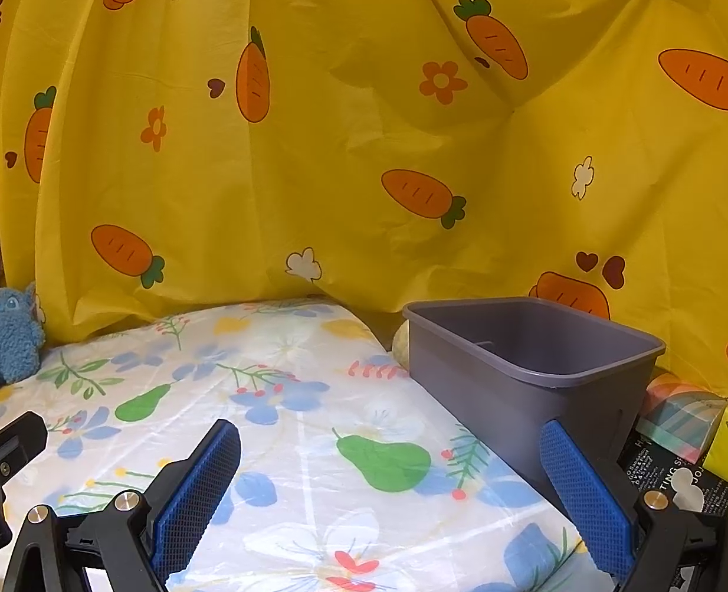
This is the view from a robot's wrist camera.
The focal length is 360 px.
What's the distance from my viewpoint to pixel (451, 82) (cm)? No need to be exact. 56cm
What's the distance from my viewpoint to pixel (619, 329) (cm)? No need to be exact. 35cm
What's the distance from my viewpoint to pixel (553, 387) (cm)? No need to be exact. 22cm
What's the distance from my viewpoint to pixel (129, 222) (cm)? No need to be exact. 56cm
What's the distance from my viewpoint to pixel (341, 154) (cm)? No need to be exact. 62cm
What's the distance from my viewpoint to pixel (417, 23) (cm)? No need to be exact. 50cm
